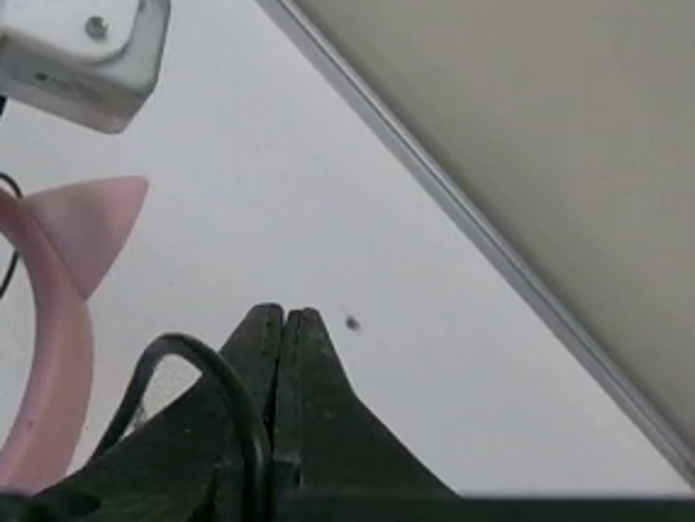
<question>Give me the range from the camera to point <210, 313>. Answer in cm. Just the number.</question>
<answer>60.1</answer>
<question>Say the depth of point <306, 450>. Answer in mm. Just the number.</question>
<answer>89</answer>
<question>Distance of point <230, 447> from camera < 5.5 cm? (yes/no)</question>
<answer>No.</answer>
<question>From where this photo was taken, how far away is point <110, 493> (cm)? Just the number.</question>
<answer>7.8</answer>
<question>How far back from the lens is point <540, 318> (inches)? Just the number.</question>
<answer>29.0</answer>
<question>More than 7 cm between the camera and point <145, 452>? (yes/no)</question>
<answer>Yes.</answer>
